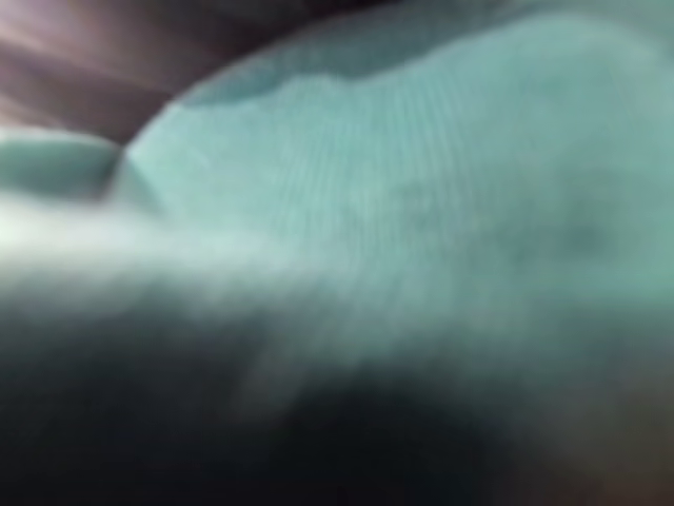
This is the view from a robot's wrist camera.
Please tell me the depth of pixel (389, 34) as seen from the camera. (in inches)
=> 2.3 in
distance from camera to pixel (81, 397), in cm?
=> 3.2 cm
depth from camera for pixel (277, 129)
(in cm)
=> 7.8 cm
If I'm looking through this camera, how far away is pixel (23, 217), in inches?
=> 1.6 in
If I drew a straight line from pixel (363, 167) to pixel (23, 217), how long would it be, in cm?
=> 5.4 cm
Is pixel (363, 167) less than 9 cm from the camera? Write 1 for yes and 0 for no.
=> 1
